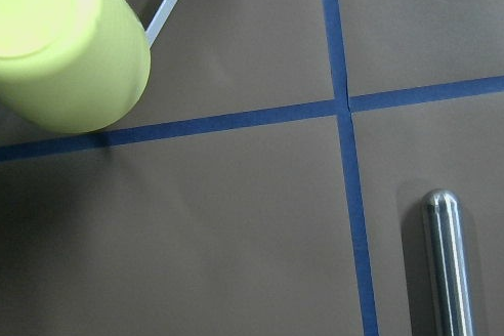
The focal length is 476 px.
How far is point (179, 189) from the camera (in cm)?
31.1
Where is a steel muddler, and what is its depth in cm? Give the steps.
Pixel: (454, 315)
Edges: (441, 321), (470, 316)
Span in pixels = sqrt((470 - 441)**2 + (321 - 316)**2) = 29 px
True span ~ 1.8 cm
Distance = focal length * true span / span in pixels = 476 * 1.8 / 29 = 29.5 cm
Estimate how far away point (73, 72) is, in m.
0.165
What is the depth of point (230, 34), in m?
0.300
